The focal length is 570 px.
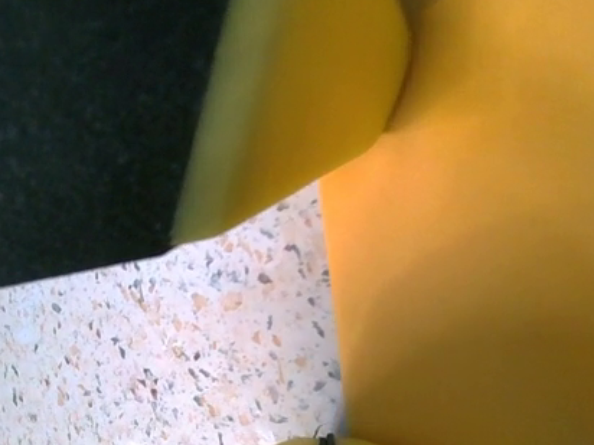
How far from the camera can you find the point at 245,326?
0.102m

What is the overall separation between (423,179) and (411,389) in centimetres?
3.1

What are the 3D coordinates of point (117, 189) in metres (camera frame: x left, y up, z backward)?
(0.014, 0.003, -0.046)

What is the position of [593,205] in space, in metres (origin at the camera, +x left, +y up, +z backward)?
(-0.034, 0.002, -0.063)

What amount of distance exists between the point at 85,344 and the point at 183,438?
0.039 m

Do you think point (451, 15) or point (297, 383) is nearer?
point (451, 15)

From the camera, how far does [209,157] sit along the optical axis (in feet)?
0.158

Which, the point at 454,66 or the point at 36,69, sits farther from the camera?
the point at 454,66

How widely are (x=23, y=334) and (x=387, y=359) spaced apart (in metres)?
0.122

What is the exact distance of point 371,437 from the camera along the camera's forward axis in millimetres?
87

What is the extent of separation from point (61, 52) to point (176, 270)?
7.6 cm

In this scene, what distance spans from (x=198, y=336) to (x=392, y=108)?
61mm

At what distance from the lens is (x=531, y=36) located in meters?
0.065

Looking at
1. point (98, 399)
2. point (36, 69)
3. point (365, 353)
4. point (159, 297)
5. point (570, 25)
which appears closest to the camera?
point (36, 69)

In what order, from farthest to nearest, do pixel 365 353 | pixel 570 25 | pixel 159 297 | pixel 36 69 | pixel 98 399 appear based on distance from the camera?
pixel 98 399, pixel 159 297, pixel 365 353, pixel 570 25, pixel 36 69

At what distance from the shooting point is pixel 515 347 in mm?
70

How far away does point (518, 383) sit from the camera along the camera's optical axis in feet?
0.232

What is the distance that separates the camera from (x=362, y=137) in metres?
0.072

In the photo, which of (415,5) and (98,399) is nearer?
(415,5)

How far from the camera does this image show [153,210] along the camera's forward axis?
0.048 meters

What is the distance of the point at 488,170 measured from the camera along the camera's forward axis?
0.070 metres

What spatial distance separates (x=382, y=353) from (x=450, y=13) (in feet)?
0.157

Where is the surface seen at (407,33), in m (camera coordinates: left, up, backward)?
(-0.014, 0.024, -0.072)
